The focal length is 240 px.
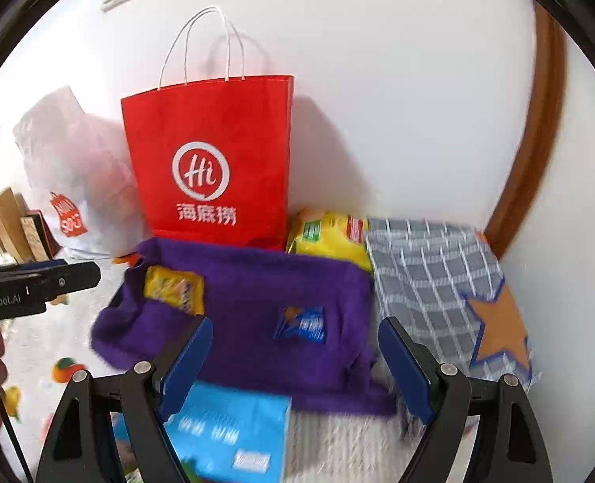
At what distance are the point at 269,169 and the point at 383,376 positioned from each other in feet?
0.916

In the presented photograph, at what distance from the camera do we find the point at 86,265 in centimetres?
12.0

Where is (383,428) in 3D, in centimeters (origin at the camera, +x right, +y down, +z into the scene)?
(9.3, 20.0, 19.1)

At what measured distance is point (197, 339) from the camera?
86 mm

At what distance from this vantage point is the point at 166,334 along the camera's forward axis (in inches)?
10.21

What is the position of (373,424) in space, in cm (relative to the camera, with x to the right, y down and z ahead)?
(8.3, 19.4, 19.6)

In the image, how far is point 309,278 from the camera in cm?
34.7

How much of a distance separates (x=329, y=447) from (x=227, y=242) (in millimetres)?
302

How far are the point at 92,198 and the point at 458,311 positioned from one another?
578mm

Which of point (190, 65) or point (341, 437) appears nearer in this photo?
point (341, 437)

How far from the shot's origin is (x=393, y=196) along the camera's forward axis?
1.375 feet

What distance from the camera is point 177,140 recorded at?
0.850ft

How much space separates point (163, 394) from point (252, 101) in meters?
0.259

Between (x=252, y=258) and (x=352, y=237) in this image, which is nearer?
(x=252, y=258)

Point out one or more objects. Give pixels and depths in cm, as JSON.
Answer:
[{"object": "white wall", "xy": [389, 104], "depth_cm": 31.7}, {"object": "purple felt tray", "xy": [251, 332], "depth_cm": 27.9}, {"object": "red paper bag", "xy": [215, 159], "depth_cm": 27.5}, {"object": "blue packet", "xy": [231, 435], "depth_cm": 13.9}, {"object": "grey checked box", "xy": [428, 285], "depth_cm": 32.5}]

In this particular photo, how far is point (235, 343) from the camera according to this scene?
0.264 m

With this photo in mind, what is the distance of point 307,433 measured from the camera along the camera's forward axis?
189 mm

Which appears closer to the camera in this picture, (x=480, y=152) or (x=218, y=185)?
(x=218, y=185)
